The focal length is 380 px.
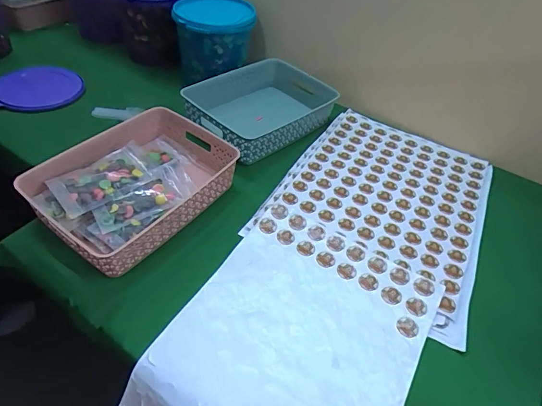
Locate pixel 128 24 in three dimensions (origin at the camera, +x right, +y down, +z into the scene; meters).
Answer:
(-0.400, -0.503, 1.073)

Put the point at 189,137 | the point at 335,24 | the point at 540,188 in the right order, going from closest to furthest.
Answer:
1. the point at 189,137
2. the point at 540,188
3. the point at 335,24

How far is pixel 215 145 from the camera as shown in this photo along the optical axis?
2.461ft

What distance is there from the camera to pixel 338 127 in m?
0.952

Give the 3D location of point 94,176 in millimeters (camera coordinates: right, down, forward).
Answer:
(-298, -44, 646)

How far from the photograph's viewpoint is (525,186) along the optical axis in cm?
87.0

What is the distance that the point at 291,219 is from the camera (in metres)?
0.700

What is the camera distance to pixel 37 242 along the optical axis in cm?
62.1

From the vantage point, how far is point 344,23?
44.82 inches

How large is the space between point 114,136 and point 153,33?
1.525ft

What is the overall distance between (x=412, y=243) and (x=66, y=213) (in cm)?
59.6

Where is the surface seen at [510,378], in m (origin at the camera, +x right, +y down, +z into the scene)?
(0.335, 0.246, 0.544)

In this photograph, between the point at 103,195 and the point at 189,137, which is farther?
the point at 189,137

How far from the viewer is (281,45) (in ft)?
4.211

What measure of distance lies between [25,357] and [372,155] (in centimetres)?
127.4

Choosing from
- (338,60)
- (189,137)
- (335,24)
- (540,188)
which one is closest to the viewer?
(189,137)

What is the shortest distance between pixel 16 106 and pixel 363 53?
1011 millimetres

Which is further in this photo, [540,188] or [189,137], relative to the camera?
[540,188]

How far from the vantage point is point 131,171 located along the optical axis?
2.213ft

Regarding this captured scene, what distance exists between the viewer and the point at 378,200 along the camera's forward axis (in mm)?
779

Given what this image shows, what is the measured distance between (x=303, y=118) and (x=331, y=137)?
102 mm

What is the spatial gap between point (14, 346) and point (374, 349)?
1.237 meters

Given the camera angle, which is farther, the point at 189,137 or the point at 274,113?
the point at 274,113
